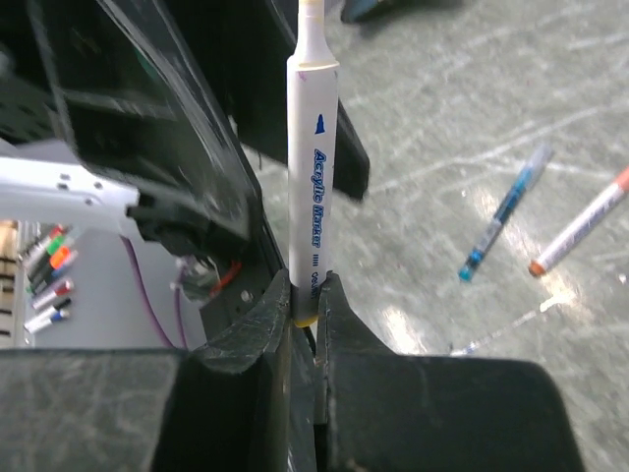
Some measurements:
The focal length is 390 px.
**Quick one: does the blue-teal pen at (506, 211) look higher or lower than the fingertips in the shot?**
higher

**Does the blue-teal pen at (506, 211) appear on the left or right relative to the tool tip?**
right

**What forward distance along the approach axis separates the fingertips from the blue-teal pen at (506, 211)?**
15.4 cm

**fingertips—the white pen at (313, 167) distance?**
6.0 cm

